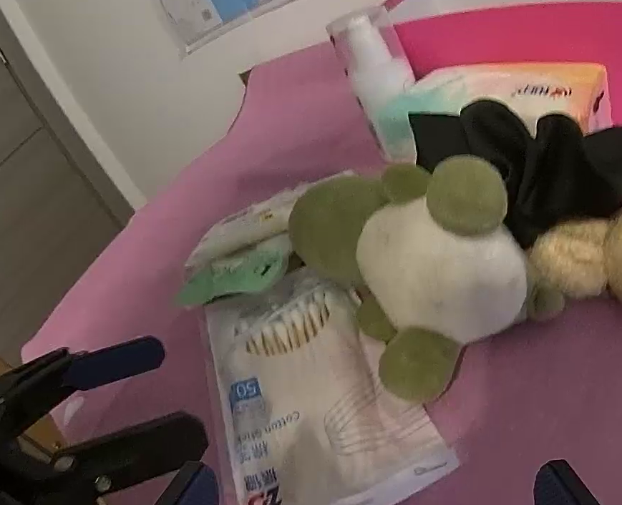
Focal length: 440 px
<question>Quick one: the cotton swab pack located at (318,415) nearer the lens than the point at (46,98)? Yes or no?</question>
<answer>yes</answer>
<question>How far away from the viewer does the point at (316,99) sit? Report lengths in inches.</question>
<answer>22.1 in</answer>
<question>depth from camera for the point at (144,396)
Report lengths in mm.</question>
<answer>249 mm</answer>
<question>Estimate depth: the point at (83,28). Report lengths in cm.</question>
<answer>95.6 cm</answer>
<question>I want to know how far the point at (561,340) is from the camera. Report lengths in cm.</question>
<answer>15.0 cm</answer>
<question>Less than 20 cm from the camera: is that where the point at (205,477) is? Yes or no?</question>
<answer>yes</answer>
